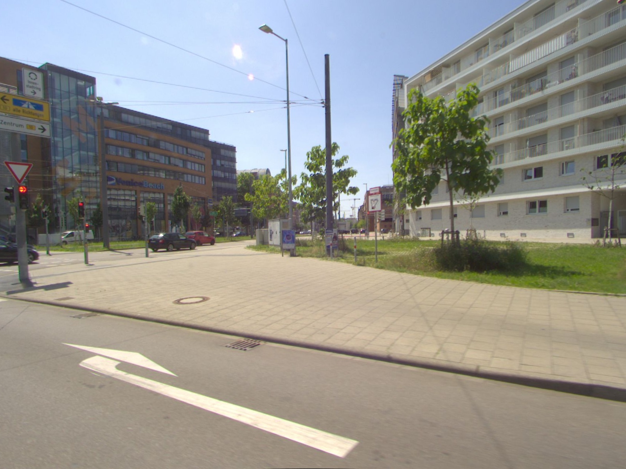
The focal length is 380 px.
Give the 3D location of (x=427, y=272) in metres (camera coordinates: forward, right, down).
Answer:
(11.26, 3.33, 1.08)

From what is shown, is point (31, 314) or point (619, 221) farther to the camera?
point (619, 221)

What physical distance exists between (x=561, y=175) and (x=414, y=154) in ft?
91.4

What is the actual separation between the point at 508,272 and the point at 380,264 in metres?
3.93

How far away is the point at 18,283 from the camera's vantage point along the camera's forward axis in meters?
12.0

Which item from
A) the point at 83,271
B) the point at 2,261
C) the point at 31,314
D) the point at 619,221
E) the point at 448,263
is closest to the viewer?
the point at 31,314

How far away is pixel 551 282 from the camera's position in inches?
362

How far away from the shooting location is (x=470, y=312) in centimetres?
650

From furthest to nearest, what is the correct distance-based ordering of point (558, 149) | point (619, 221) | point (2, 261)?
point (558, 149), point (619, 221), point (2, 261)

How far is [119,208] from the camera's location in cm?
7870

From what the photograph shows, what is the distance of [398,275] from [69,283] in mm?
9924

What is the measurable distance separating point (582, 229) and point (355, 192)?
23.2 m

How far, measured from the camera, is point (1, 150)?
188 ft

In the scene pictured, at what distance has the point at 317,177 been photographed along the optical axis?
20.7 metres

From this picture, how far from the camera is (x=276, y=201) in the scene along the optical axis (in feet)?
97.3

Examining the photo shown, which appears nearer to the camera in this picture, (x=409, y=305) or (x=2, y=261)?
(x=409, y=305)

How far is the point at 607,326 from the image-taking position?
5.57 meters

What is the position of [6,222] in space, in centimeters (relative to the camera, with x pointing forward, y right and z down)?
(5917, -4769, -180)

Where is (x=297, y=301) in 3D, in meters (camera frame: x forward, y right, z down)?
(7.84, -0.33, 1.32)

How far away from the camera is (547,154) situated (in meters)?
34.1

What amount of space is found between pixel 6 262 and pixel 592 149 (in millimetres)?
40479

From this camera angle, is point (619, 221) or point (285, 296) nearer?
point (285, 296)

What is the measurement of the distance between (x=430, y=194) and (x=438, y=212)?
132 feet
